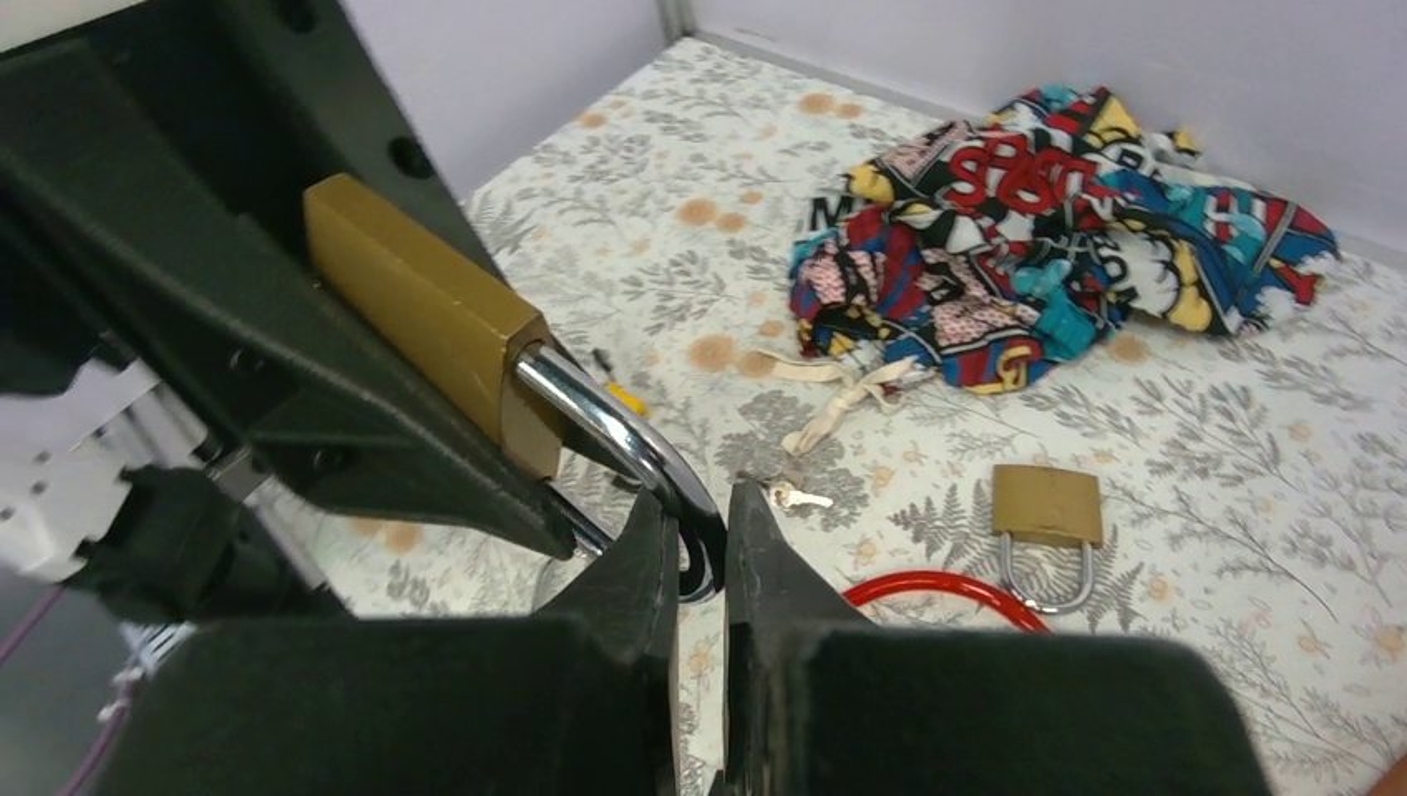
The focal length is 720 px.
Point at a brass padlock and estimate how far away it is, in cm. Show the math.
Location: (1042, 496)
Endpoints: (1047, 468), (1047, 614)
Size in pixels = 614 - 468 = 146 px
Actual size ≈ 9.6 cm
Distance from the camera = focal length · actual size / size in pixels = 720 · 9.6 / 146 = 47.3 cm
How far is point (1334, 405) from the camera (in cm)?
48.8
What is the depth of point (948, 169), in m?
0.568
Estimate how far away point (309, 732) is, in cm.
3.1
